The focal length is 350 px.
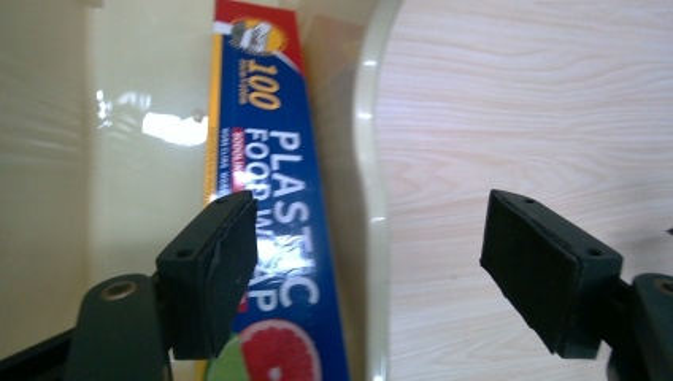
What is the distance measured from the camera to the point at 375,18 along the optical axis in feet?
0.43

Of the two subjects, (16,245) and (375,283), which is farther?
(16,245)

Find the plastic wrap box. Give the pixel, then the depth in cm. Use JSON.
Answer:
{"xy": [278, 197], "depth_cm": 15.1}

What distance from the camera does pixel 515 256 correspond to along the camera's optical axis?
0.09 meters

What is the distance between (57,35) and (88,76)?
3.4 cm

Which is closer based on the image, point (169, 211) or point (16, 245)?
point (16, 245)

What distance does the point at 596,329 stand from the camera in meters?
0.07

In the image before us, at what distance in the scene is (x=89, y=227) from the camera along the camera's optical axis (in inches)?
9.10

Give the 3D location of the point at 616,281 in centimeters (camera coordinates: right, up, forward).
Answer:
(5.4, -1.8, 6.6)

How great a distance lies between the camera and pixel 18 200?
6.41 inches

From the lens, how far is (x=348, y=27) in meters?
0.15

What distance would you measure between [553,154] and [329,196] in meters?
0.31

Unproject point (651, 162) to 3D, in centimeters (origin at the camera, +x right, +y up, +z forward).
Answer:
(38.0, 3.4, 41.2)

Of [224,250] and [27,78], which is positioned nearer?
[224,250]

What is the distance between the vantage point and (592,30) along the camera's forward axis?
0.38m

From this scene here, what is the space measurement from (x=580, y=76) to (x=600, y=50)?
4.4 cm

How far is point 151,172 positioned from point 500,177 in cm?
31.2

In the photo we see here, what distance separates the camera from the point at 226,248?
78mm
